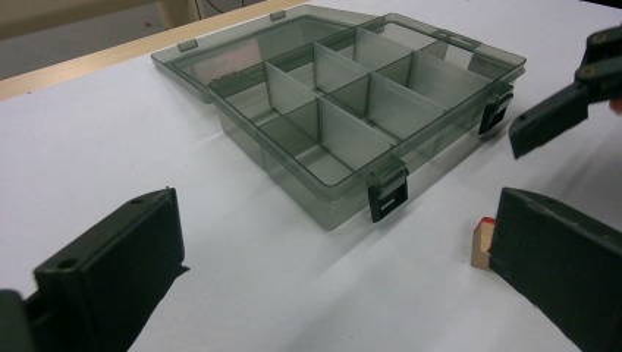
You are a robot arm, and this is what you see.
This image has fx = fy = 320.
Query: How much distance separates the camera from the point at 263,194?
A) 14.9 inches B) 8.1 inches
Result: B
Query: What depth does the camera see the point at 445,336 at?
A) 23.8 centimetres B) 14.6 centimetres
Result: B
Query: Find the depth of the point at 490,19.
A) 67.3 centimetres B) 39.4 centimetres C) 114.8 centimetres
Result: B
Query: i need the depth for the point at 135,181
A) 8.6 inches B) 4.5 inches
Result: A
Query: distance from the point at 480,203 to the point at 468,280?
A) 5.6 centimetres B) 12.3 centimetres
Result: A
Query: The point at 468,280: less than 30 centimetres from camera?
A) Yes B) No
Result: A
